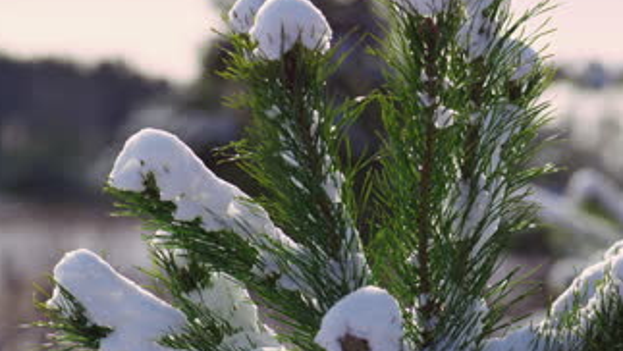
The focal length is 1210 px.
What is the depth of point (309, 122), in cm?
89.3
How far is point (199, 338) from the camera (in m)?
0.940
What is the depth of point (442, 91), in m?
0.882
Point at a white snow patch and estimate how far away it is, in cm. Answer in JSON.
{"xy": [189, 186], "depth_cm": 90.5}
